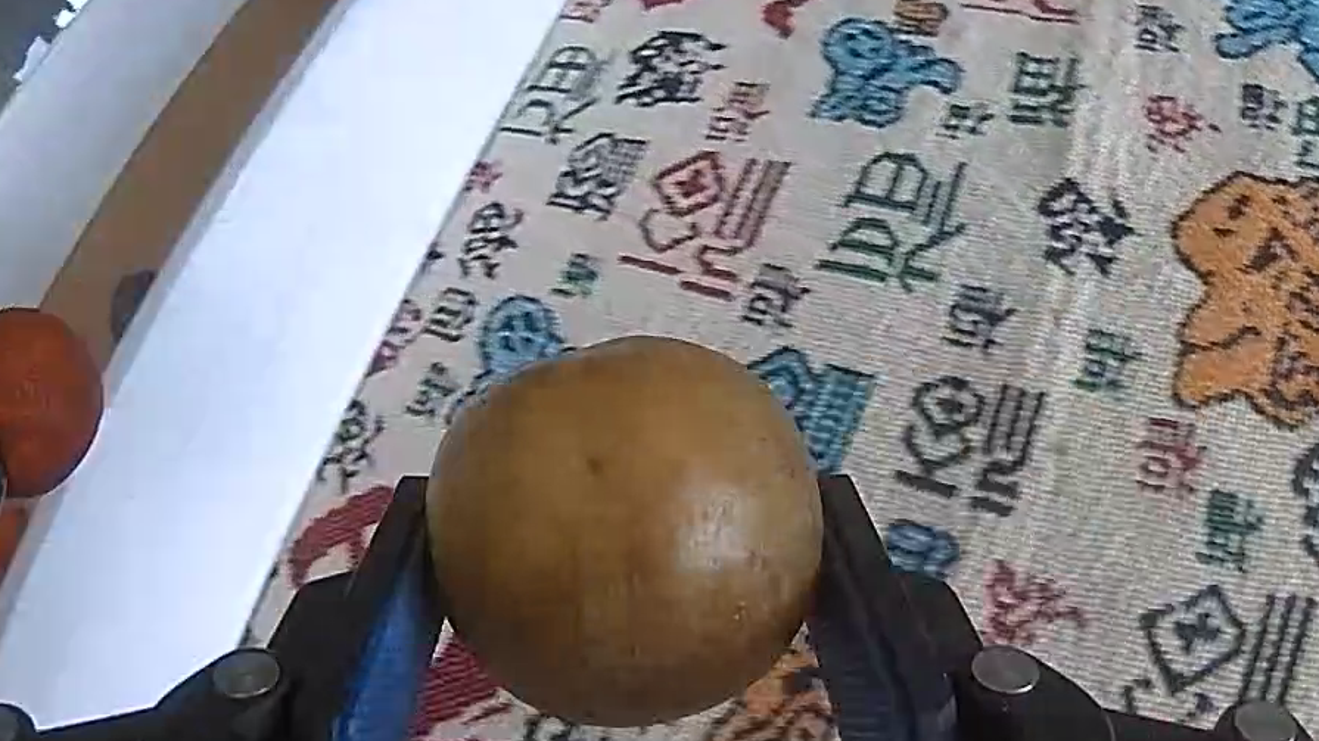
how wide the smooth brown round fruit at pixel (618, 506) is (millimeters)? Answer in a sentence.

To grasp the smooth brown round fruit at pixel (618, 506), the gripper must open about 47 mm.

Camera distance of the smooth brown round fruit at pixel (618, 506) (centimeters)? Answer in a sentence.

The smooth brown round fruit at pixel (618, 506) lies at roughly 10 cm from the camera.

